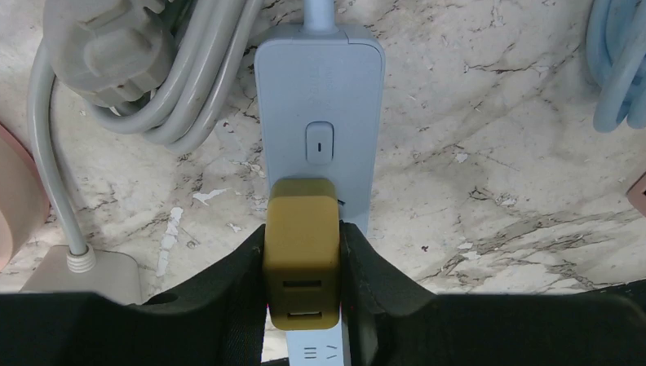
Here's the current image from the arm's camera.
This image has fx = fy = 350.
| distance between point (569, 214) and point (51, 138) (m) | 0.273 |
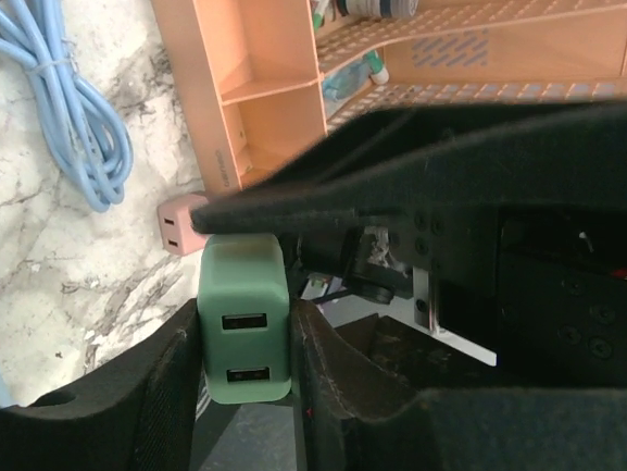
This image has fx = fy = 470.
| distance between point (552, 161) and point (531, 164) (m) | 0.004 |
